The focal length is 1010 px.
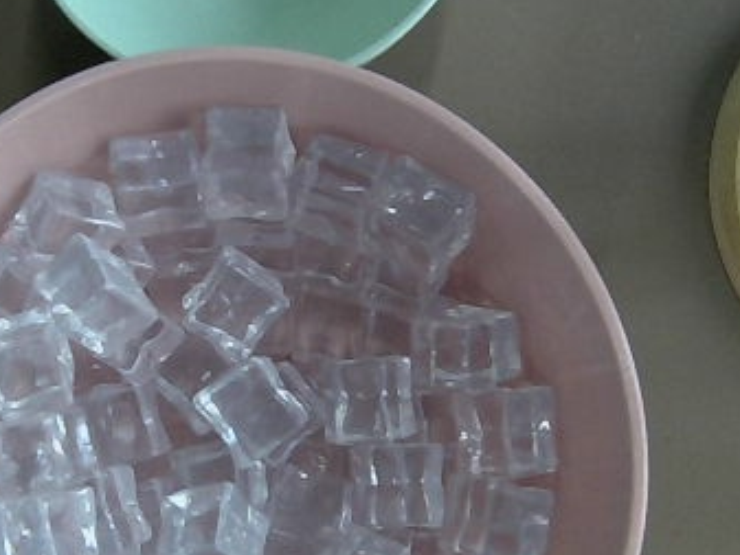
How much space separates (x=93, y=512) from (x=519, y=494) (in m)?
0.12

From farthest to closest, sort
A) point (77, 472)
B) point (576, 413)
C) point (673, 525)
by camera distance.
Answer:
point (673, 525), point (77, 472), point (576, 413)

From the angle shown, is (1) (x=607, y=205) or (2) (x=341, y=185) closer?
(2) (x=341, y=185)

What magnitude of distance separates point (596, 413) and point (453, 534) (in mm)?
54

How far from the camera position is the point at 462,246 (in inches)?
10.73

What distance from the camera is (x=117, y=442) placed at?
284 mm

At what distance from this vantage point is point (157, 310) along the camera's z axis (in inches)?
11.16

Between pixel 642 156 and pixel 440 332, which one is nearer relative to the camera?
pixel 440 332

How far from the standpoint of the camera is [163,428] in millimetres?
286

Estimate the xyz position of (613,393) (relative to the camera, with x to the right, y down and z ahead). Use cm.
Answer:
(5.8, 2.8, 24.7)

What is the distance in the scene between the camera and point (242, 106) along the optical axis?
0.876 ft

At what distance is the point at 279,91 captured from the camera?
0.862 ft

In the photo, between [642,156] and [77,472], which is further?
[642,156]

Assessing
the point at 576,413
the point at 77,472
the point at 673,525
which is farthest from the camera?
the point at 673,525

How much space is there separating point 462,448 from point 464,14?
0.488 ft

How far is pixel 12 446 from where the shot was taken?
0.881 ft

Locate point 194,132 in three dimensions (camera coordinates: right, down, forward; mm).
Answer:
(-47, -39, 272)

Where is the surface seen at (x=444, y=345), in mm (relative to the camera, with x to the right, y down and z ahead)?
(20, 19, 281)

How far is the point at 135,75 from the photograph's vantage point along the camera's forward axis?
25.2cm

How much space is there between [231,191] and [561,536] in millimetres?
124

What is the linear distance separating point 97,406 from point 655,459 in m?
0.18

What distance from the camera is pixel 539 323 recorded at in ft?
0.87

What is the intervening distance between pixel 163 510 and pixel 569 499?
0.364 feet
